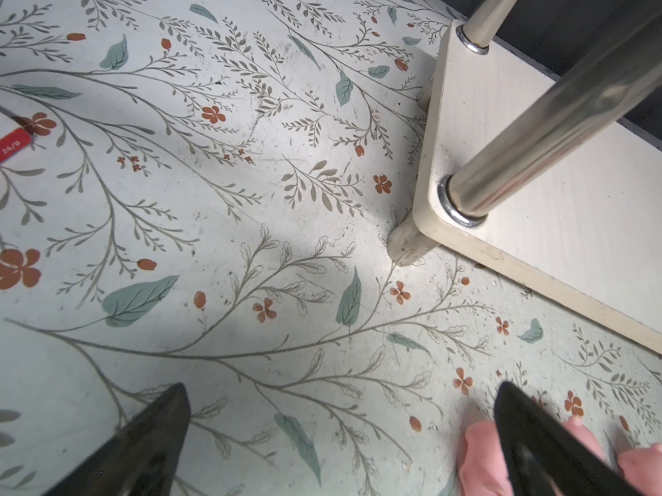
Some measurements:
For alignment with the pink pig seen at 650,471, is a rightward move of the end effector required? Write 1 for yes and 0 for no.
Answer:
1
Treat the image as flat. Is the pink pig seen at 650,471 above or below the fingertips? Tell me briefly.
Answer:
In the image, the pink pig seen at 650,471 is below the fingertips.
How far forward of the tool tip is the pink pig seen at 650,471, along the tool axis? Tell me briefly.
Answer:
4.2 centimeters in the pointing direction.
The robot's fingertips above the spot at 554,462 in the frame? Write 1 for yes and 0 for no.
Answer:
1.
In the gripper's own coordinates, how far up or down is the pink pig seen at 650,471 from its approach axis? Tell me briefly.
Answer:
Looks like 12.5 centimeters down.
